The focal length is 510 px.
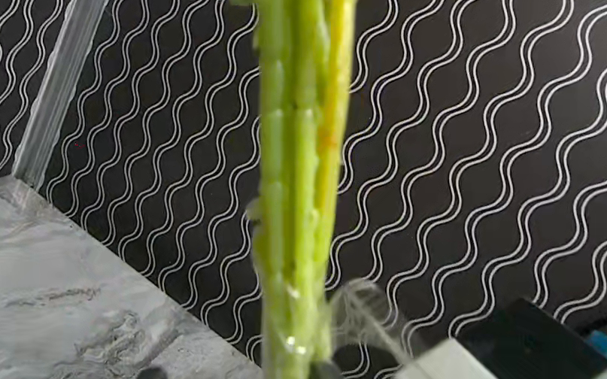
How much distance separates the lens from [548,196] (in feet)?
1.880

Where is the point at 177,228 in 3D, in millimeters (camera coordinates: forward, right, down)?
(729, -183, 50)

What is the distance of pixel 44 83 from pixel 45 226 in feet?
0.650

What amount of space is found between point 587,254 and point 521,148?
11.6 cm

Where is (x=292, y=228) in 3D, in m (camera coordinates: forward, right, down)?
(0.080, -0.002, 0.005)

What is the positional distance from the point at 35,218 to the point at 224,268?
0.268 m

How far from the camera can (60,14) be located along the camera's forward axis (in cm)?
66.2

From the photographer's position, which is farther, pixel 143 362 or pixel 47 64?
pixel 47 64

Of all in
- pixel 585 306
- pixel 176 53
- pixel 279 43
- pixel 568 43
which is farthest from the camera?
pixel 176 53

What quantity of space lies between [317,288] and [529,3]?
1.781ft

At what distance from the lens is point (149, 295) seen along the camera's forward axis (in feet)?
2.232

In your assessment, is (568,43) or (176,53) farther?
(176,53)

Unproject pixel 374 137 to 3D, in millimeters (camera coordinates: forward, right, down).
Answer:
(615, 82, -61)

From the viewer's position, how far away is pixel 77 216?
78.5 centimetres

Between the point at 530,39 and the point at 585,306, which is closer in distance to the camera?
the point at 530,39

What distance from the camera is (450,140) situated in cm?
59.0

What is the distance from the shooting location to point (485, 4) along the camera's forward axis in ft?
1.795

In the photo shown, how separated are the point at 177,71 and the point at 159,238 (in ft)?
0.757

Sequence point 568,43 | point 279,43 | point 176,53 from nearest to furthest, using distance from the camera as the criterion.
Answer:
1. point 279,43
2. point 568,43
3. point 176,53

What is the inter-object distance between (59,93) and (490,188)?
600 millimetres

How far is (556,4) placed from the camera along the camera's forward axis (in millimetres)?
528

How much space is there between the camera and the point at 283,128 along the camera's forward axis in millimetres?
73

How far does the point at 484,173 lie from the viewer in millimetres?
587
